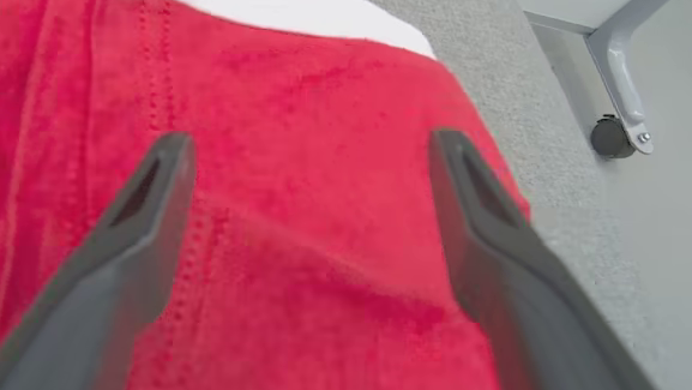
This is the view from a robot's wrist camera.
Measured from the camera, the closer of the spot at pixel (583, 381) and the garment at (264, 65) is the spot at pixel (583, 381).
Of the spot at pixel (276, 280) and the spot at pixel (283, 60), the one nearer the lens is the spot at pixel (276, 280).
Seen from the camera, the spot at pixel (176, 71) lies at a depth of 122 mm.
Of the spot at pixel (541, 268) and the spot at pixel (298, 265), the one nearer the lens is the spot at pixel (541, 268).
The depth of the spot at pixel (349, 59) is 157 mm.
